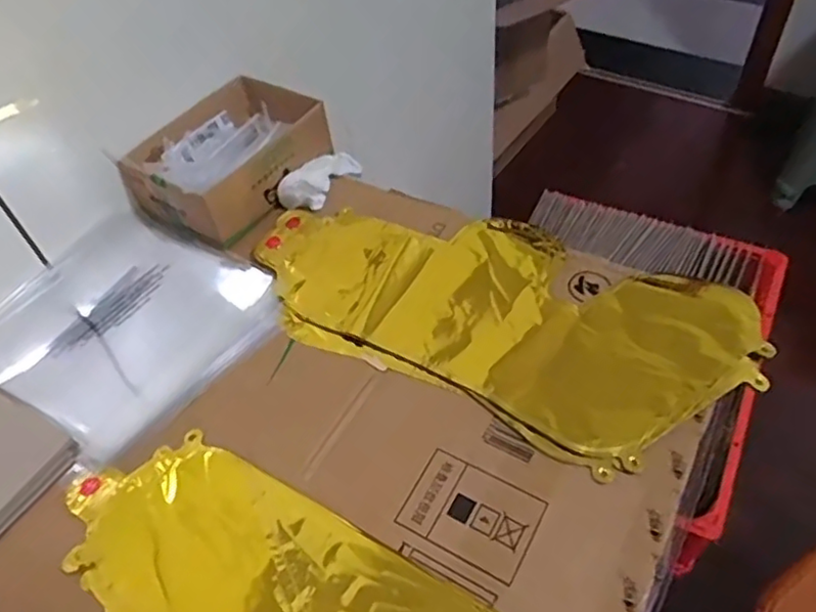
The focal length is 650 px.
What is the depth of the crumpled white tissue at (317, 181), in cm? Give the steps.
Opposite edges: (284, 208), (347, 153)
Actual size: about 8.9 cm
Size in pixels = sqrt((347 - 284)^2 + (208 - 153)^2) = 84 px
Distance = focal length * actual size / size in pixels = 650 * 8.9 / 84 = 68.9 cm
